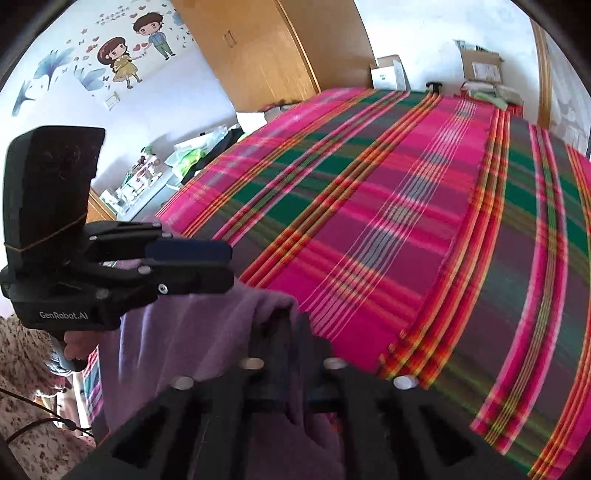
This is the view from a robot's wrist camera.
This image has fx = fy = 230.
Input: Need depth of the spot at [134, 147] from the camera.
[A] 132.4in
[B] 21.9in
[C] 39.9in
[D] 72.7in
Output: [C]
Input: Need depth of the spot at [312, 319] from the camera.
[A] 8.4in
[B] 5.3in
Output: [B]
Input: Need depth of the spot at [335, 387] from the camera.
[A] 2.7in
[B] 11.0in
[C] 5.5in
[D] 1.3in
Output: [A]
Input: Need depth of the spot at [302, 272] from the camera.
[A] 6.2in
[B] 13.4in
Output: [A]
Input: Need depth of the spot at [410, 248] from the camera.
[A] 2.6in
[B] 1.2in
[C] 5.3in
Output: [C]
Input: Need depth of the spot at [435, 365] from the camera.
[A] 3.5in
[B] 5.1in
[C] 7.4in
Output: [A]
